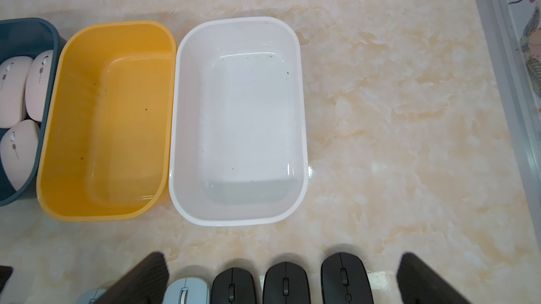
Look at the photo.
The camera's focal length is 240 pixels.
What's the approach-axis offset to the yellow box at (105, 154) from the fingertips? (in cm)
24.5
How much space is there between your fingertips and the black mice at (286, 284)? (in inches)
9.0
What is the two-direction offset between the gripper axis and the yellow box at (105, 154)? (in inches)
left 10.5, down 4.0
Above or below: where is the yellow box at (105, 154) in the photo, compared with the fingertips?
above
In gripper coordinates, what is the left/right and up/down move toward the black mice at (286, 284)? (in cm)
right 0.4, down 19.4
